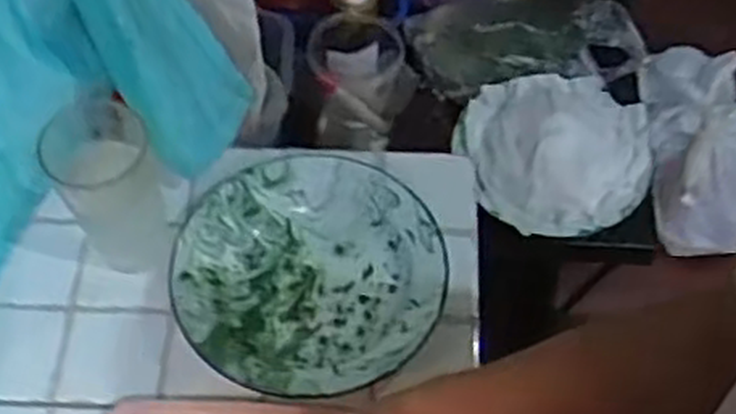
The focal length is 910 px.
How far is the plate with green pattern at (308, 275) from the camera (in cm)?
72.8
